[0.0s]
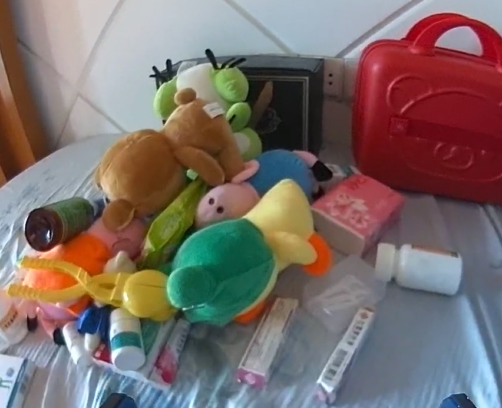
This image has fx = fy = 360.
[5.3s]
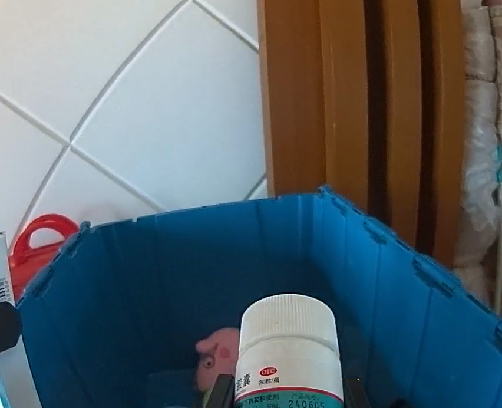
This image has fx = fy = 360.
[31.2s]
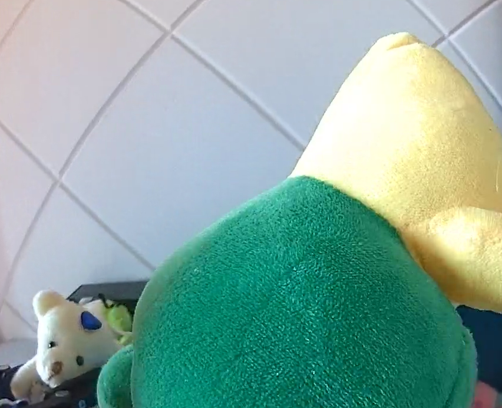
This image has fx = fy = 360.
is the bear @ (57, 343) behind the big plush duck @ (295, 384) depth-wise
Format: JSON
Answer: {"result": true}
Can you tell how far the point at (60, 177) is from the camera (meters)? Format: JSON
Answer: {"result_m": 0.784}
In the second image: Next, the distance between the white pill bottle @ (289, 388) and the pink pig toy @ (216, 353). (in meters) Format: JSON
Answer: {"result_m": 0.498}
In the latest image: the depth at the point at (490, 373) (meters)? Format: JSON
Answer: {"result_m": 0.484}
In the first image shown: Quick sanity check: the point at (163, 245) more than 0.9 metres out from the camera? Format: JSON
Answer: {"result": false}
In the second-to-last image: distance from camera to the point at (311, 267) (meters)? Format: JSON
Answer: {"result_m": 0.586}
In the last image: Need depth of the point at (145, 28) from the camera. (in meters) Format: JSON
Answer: {"result_m": 0.712}
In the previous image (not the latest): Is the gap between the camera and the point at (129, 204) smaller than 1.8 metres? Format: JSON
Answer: {"result": true}
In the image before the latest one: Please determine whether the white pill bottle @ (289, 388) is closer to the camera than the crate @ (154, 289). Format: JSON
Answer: {"result": true}
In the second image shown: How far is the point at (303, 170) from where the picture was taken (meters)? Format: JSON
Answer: {"result_m": 0.756}
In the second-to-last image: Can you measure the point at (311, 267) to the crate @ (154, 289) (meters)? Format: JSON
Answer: {"result_m": 0.261}
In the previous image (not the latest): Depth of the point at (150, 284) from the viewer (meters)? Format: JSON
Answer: {"result_m": 0.573}
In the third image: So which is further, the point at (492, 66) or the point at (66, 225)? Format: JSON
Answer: {"result": "point at (66, 225)"}
